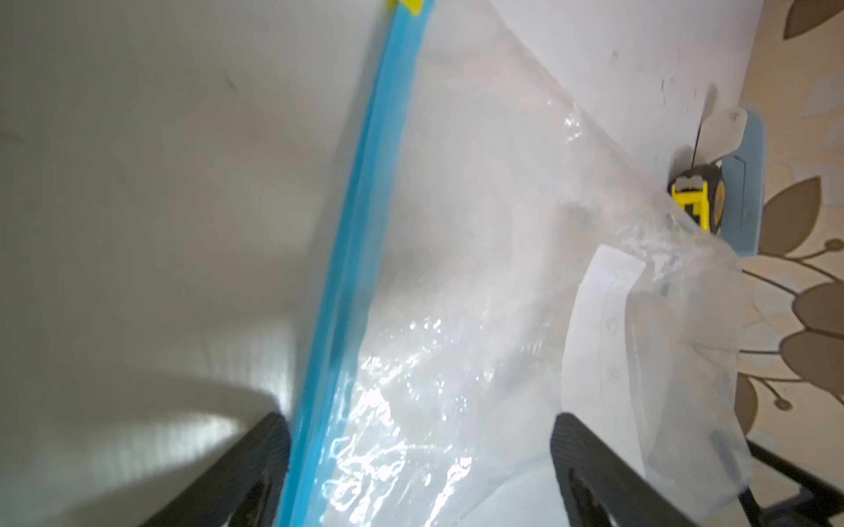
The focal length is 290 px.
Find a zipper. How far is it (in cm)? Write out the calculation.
Position in the image: (361, 229)
Endpoints: (331, 258), (379, 268)
Size in pixels = sqrt((379 - 331)^2 + (268 - 258)^2) = 49 px
True size: about 1.8 cm
Depth = focal length * true size / size in pixels = 290 * 1.8 / 49 = 10.7 cm
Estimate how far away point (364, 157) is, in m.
0.10
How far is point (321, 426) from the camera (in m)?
0.10
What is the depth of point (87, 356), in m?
0.07
